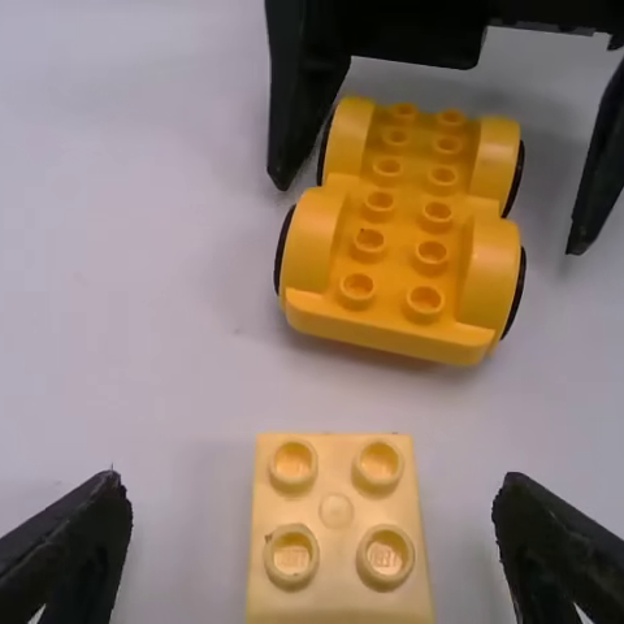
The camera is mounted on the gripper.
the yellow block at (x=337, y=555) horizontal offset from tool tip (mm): right: 5
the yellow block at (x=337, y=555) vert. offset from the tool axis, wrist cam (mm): down: 3
